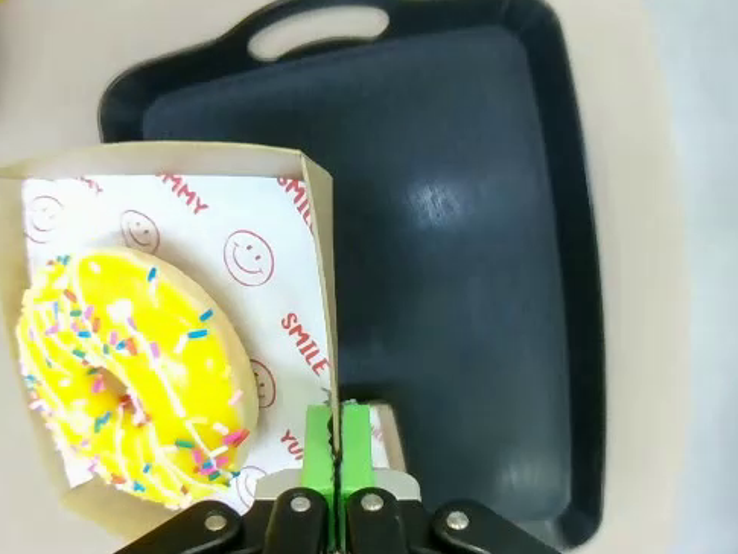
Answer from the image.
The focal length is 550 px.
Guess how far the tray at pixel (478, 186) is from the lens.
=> I'd say 33.6 cm.
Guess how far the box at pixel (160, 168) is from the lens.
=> I'd say 15.7 cm.
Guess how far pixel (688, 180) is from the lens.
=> I'd say 116.6 cm.
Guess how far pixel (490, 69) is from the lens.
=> I'd say 32.2 cm.
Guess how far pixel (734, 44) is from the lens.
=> I'd say 109.9 cm.
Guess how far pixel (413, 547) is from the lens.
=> I'd say 9.6 cm.
